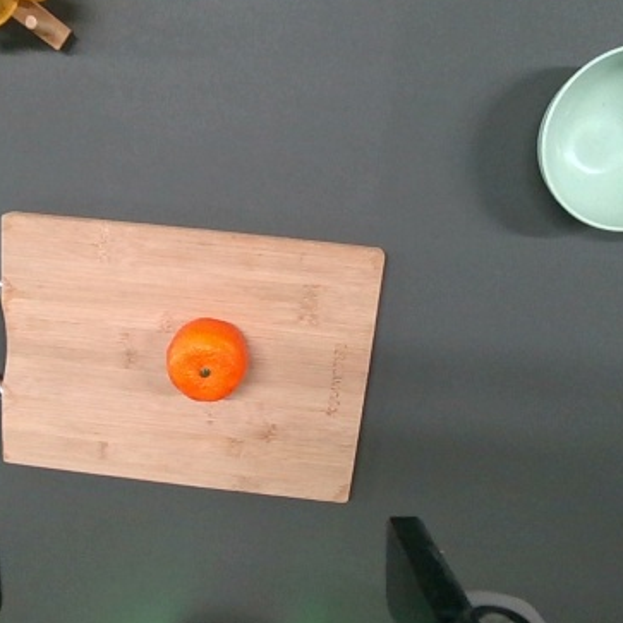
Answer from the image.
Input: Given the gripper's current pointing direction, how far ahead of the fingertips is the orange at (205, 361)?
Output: Approximately 37.4 cm.
